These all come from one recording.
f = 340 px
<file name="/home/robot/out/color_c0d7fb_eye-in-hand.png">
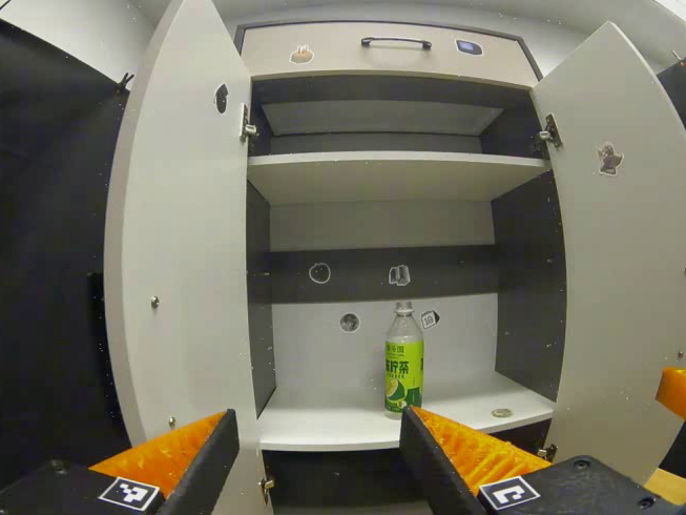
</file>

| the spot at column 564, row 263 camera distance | 16 in |
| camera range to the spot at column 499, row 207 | 23 in |
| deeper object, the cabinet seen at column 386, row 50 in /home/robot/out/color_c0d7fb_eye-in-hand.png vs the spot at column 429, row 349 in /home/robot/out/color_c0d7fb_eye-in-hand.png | The spot at column 429, row 349 in /home/robot/out/color_c0d7fb_eye-in-hand.png |
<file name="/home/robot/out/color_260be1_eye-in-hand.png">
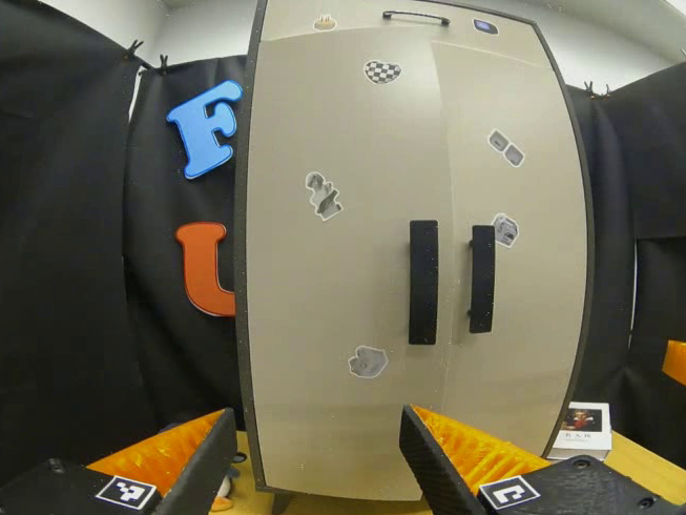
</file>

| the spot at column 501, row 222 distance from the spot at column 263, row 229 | 12 in |
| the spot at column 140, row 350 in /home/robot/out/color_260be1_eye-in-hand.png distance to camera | 38 in |
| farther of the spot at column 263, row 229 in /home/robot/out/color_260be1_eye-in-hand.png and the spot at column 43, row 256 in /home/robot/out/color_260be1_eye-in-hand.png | The spot at column 43, row 256 in /home/robot/out/color_260be1_eye-in-hand.png |
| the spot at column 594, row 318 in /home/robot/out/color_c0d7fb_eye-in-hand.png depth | 13 in |
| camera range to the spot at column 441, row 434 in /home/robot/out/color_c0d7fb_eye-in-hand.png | 5 in |
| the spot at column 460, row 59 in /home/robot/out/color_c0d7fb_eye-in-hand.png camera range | 15 in |
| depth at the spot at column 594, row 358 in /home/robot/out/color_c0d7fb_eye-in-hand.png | 12 in |
